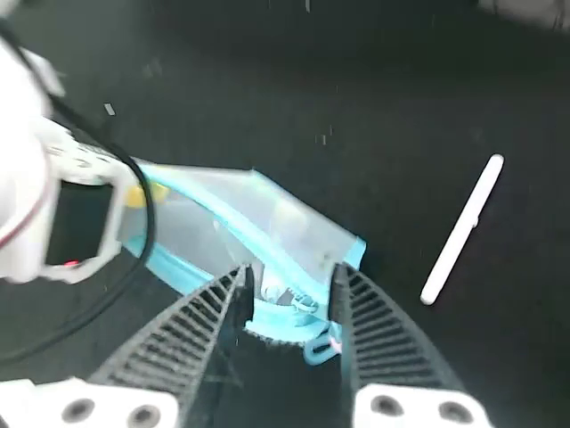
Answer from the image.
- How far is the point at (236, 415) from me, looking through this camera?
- Around 32.4 cm.
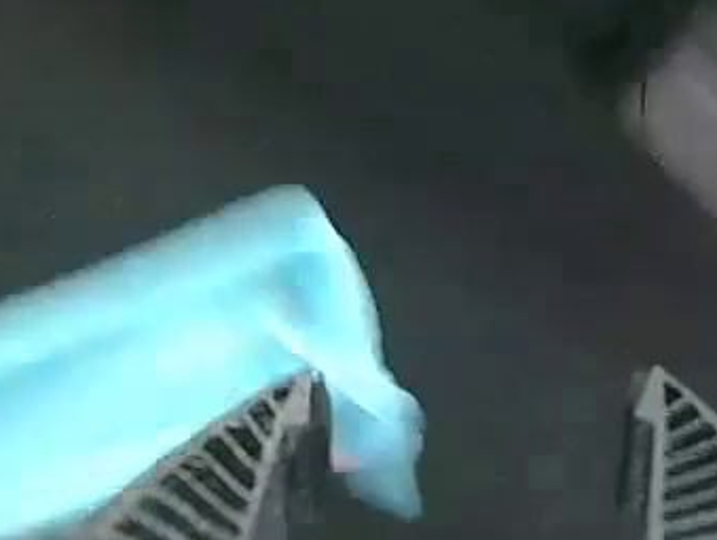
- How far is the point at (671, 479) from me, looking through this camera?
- Around 10.8 cm.
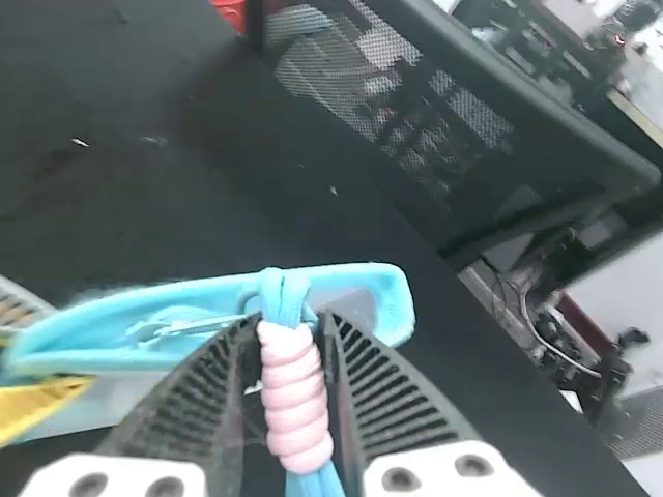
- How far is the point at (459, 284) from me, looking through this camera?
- Around 48.9 cm.
